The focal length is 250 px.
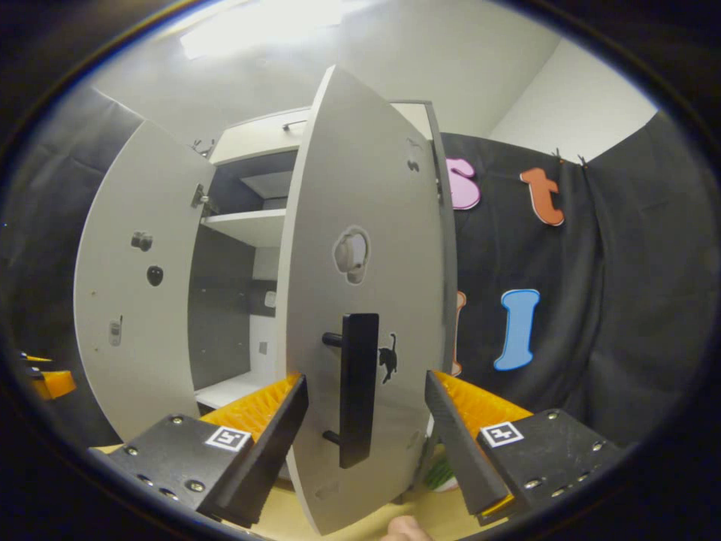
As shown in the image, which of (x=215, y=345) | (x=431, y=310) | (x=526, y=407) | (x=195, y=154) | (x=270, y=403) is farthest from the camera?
(x=526, y=407)

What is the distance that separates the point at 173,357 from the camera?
0.337 meters

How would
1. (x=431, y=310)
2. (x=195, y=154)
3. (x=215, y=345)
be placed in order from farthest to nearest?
(x=215, y=345) → (x=195, y=154) → (x=431, y=310)

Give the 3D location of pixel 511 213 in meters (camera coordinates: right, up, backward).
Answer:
(0.514, 0.223, -0.682)

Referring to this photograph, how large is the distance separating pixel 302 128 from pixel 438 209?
0.352 metres

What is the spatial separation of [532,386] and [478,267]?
543 millimetres

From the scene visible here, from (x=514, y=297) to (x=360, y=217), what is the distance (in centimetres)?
68.7

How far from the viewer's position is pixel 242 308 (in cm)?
64.2

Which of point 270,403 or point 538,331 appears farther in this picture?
point 538,331

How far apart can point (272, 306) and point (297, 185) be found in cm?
60.5

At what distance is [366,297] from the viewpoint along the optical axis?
8.10 inches

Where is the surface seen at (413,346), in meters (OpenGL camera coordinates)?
(0.062, -0.100, -0.263)

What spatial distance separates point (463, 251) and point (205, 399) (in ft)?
2.772

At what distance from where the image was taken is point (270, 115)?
0.444 m

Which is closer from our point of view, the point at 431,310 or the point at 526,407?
the point at 431,310

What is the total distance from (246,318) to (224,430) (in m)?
0.673

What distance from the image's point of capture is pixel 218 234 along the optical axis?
1.670ft

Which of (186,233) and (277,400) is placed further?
(186,233)

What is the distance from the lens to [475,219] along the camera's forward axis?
27.92 inches

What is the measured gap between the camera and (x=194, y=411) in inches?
13.86

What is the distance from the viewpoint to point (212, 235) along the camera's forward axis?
491 mm

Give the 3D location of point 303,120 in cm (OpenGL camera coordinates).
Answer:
(-12.6, 37.3, -42.0)

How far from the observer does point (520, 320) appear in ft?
2.111
